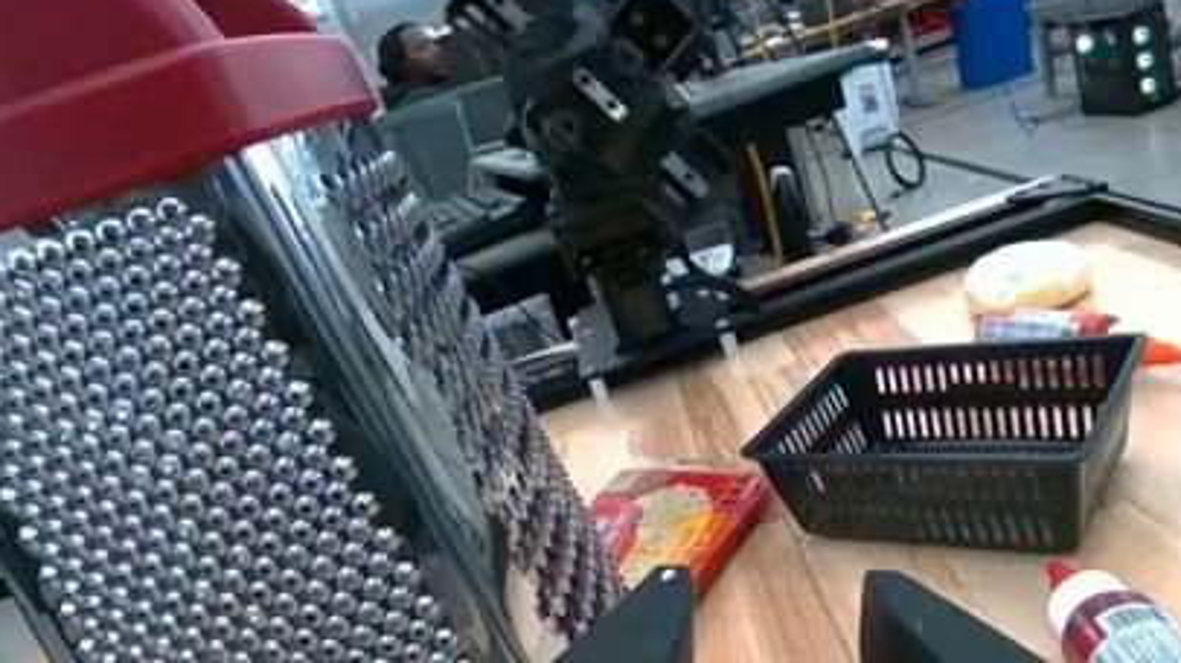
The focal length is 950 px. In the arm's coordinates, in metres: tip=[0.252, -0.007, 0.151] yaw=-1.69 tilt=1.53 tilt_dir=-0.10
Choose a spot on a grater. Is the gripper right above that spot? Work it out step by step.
Grater: pixel (196, 414)
Going straight down, the gripper lands: below the image
Offset right in the image ≈ -0.083 m
Offset up in the image ≈ 0.046 m
Image right, in the arm's axes = (cos(yaw), sin(yaw)) = (cos(-1.69), sin(-1.69)) = (-0.119, -0.993)
Image up, in the arm's axes = (-sin(yaw), cos(yaw)) = (0.993, -0.119)
Move = offset right · image right + offset up · image up = -0.083 · (-0.119, -0.993) + 0.046 · (0.993, -0.119) = (0.056, 0.077) m
New position = tip + move = (0.252, -0.007) + (0.056, 0.077) = (0.308, 0.070) m
Length of the move = √(0.056² + 0.077²) = 0.095 m
Lined up (within 0.02 m)? 0.095 ≥ 0.02, so no
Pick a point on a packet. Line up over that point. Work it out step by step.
Packet: pixel (679, 527)
Going straight down, the gripper lands: below the image
Offset right in the image ≈ -0.067 m
Offset up in the image ≈ 0.332 m
Image right, in the arm's axes = (cos(yaw), sin(yaw)) = (cos(-1.69), sin(-1.69)) = (-0.119, -0.993)
Image up, in the arm's axes = (-sin(yaw), cos(yaw)) = (0.993, -0.119)
Move = offset right · image right + offset up · image up = -0.067 · (-0.119, -0.993) + 0.332 · (0.993, -0.119) = (0.338, 0.027) m
New position = tip + move = (0.252, -0.007) + (0.338, 0.027) = (0.590, 0.020) m
Length of the move = √(0.338² + 0.027²) = 0.339 m
Lined up before the move (within 0.02 m)? 0.339 ≥ 0.02, so no
